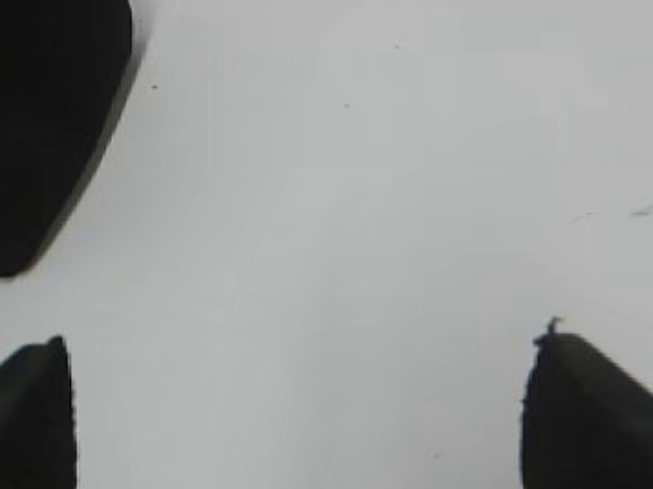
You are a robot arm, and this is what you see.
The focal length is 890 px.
<question>Between the spot at (611,119) and the spot at (575,358), which is at greater depth?</question>
<answer>the spot at (611,119)</answer>
<question>Which is farther from the spot the photo was taken from, the spot at (214,310) or the spot at (213,32)?</question>
<answer>the spot at (213,32)</answer>
<question>What's the range from the camera to the spot at (202,28)?</question>
<answer>46.5 cm</answer>
<question>Straight-line distance, the spot at (611,119) to the spot at (213,32)?</question>
<answer>20.3 cm</answer>
<question>how far the spot at (224,308) from the spot at (202,28)</question>
<answer>16.9 cm</answer>
<question>how far apart the spot at (428,151) and the spot at (575,358)</question>
<answer>30.8 cm</answer>
